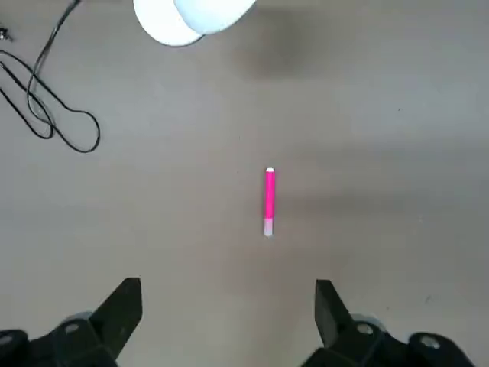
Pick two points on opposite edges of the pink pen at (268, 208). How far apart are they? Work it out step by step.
Physical span ≈ 13.5 cm
Opposite edges: (268, 236), (270, 167)
Span in pixels = √((270 - 268)² + (236 - 167)²) = 69 px
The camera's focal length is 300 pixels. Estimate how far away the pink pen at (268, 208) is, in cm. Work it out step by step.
Distance from the camera = focal length · physical span / span in pixels = 300 · 13.5 / 69 = 58.7 cm
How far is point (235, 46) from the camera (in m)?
0.525
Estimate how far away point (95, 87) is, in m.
0.539
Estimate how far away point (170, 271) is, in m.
0.607
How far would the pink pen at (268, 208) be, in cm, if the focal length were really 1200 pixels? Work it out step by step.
Distance from the camera = focal length · physical span / span in pixels = 1200 · 13.5 / 69 = 234.8 cm
